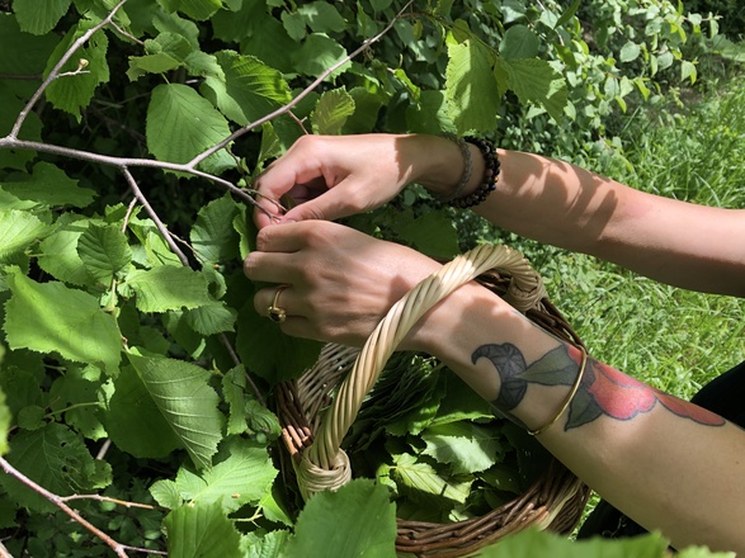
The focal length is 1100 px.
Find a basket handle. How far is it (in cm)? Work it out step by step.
Position in the image: (385, 344)
Edge pixels: (296, 471), (504, 247)
Size in pixels = sqrt((504 - 296)^2 + (471 - 247)^2) = 306 px
Physical size ≈ 20.0 cm
Distance = focal length * physical size / size in pixels = 1100 * 20.0 / 306 = 71.9 cm
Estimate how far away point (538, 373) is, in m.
0.758
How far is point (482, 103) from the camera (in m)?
0.789
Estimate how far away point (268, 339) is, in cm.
78.8
